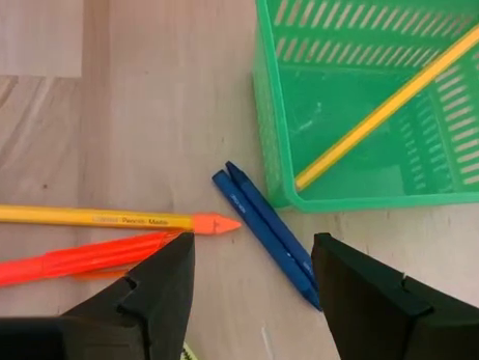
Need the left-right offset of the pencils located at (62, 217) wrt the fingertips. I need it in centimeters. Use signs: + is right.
-8.8
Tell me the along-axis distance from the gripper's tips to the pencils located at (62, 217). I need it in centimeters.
4.6
